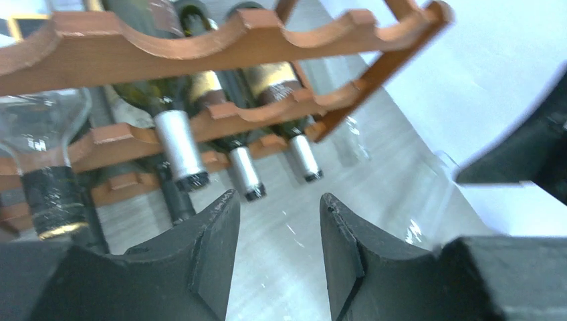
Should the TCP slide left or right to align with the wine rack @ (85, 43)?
left
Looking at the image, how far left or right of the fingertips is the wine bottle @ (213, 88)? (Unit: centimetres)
left by 8.6
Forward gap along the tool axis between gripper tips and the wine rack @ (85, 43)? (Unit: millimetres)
47
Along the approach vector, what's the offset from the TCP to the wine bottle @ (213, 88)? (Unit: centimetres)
22.3
